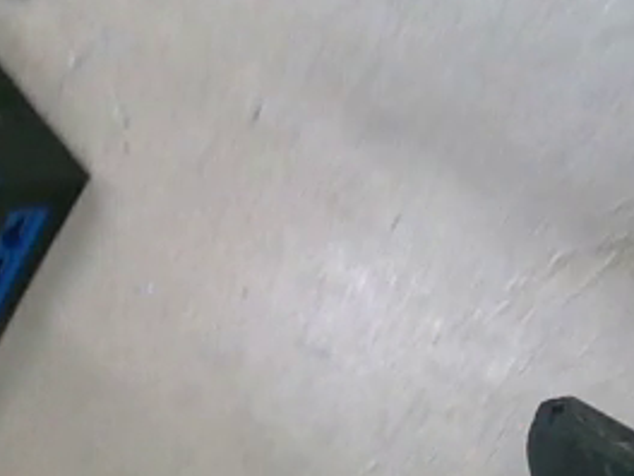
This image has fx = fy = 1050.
### Could you check which is nearer to the camera, the spot at (536, 352) or the spot at (85, 49)?
The spot at (536, 352)

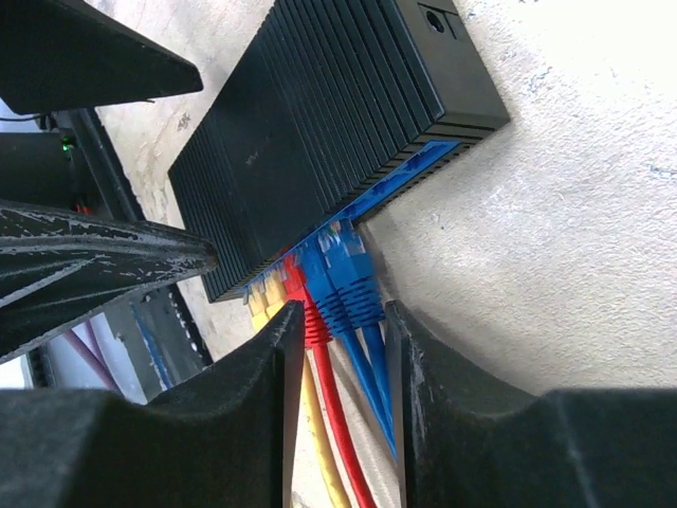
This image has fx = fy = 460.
### Could you check which is nearer to the camera, the spot at (194, 122) or the spot at (323, 67)?
The spot at (323, 67)

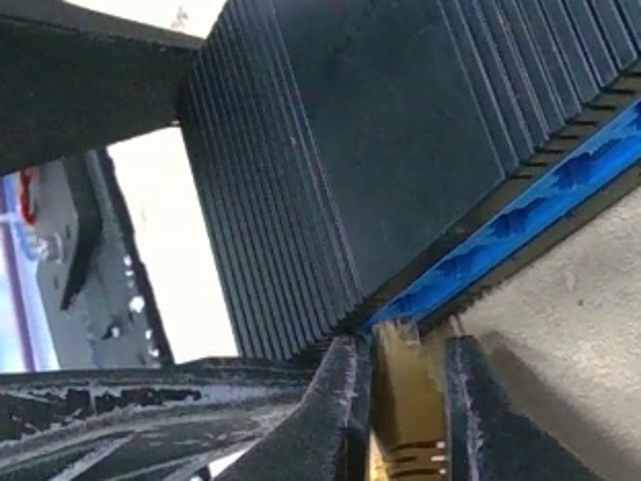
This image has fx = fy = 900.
### Could you check which is nearer to the camera, the spot at (194, 327) or the spot at (498, 467)?
The spot at (498, 467)

